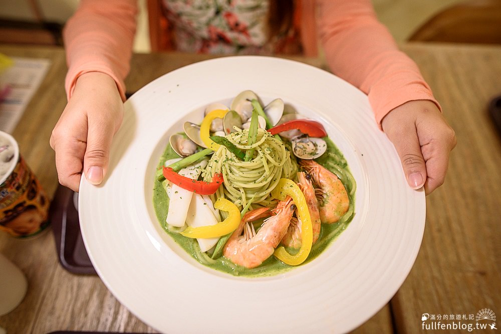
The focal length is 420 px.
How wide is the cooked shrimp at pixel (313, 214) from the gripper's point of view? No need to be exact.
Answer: 2 centimeters.
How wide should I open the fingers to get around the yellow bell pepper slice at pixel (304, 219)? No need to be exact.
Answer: 4 centimeters.
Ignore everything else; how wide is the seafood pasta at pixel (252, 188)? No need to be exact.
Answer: 17 centimeters.
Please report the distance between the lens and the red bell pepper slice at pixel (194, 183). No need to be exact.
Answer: 34 centimeters.
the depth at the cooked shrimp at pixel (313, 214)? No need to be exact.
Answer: 35 centimeters.
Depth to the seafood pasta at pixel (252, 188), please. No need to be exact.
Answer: 37 centimeters.
